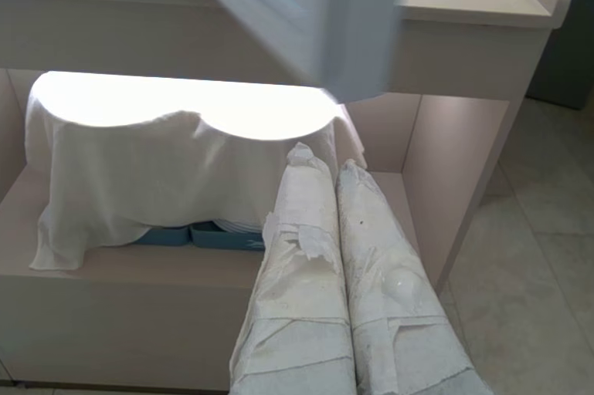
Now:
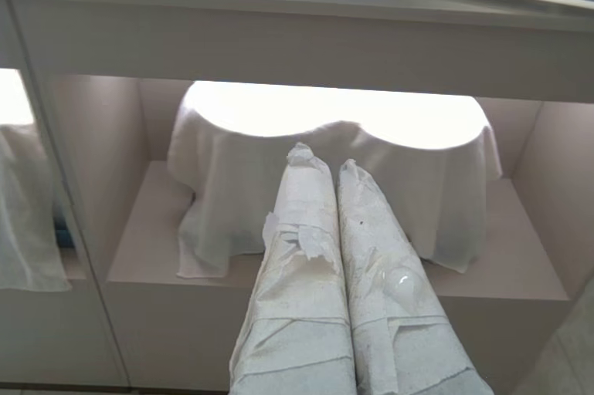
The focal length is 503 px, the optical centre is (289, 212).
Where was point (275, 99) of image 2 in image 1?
[123, 89]
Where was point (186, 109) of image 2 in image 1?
[33, 99]
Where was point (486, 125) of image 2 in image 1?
[338, 116]
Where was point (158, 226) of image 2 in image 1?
[23, 217]
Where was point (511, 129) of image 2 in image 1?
[397, 122]
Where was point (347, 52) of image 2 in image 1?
[125, 37]
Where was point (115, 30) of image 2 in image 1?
out of view
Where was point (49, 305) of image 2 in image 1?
out of view
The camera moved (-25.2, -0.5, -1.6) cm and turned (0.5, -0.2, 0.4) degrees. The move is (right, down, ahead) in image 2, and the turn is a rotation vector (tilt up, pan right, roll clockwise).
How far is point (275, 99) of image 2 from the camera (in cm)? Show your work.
Same point in image 1: (123, 89)
Lens distortion: small
With the camera's turn undone = (123, 89) rotated by (-0.5, 0.2, -0.4) degrees = (124, 95)
Parallax in x = 124 - 275 = -151 px
Pixels from centre = 124 - 289 = -165 px
Depth = (focal length * move right - pixels from centre * move ahead) / parallax = (503 * (-25.2) - (-165) * (-1.6)) / (-151) = (-12675.6 - 264) / (-151) = -12939.6 / (-151) = 85.7 cm
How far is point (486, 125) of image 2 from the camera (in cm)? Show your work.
Same point in image 1: (338, 116)
Lens distortion: small
With the camera's turn undone = (338, 116) rotated by (-0.5, 0.2, -0.4) degrees = (339, 120)
Parallax in x = 339 - 486 = -147 px
Pixels from centre = 339 - 289 = 50 px
Depth = (focal length * move right - pixels from centre * move ahead) / parallax = (503 * (-25.2) - 50 * (-1.6)) / (-147) = (-12675.6 - (-80)) / (-147) = -12595.6 / (-147) = 85.7 cm
